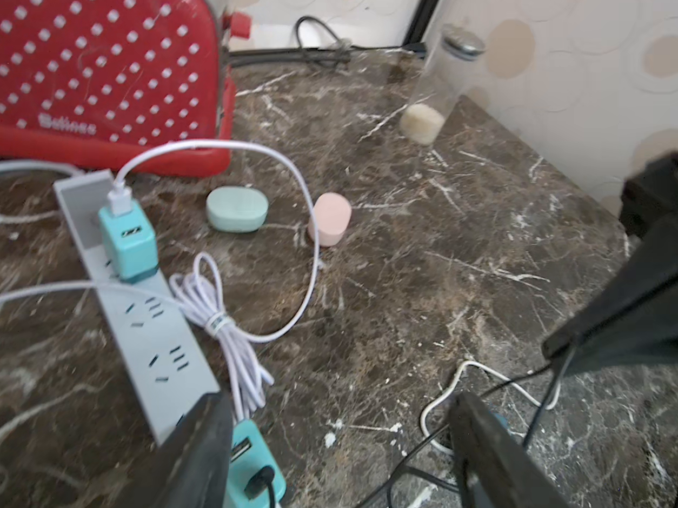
If this photo were flipped upside down, would the power strip @ (170, 373) appear below the teal charger @ (127, 231)? no
Was the camera aimed too far right to have the teal charger @ (127, 231) centred? yes
With the camera turning leftward, would whatever is at the centre of the current view leave the shot later or earlier than the power strip @ (170, 373)? earlier
